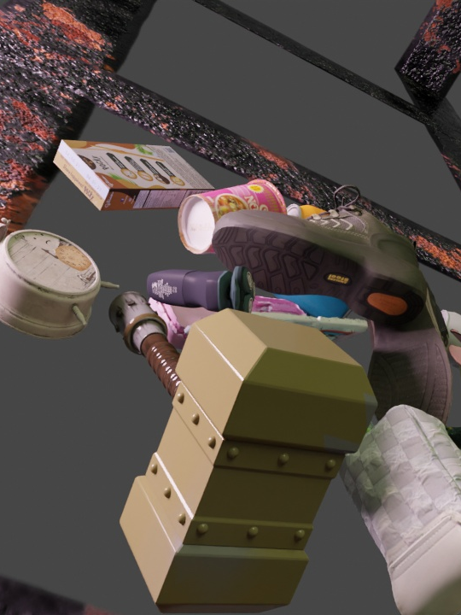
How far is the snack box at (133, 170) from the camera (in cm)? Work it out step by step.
Edges: (63, 173), (209, 182)
Physical size ≈ 18.6 cm
Apparent size = √((209 − 63)² + (182 − 173)²) = 146 px
Focal length ≈ 780 px
Distance from the camera = focal length × physical size / apparent size = 780 × 18.6 / 146 = 99.4 cm
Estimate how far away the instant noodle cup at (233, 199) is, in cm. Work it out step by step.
Edges: (180, 239), (277, 188)
Physical size ≈ 13.4 cm
Apparent size = √((277 − 180)² + (239 − 188)²) = 110 px
Distance from the camera = focal length × physical size / apparent size = 780 × 13.4 / 110 = 95.0 cm
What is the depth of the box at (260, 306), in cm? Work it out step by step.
Edges: (166, 324), (365, 320)
Physical size ≈ 20.7 cm
Apparent size = √((365 − 166)² + (324 − 320)²) = 199 px
Distance from the camera = focal length × physical size / apparent size = 780 × 20.7 / 199 = 81.1 cm
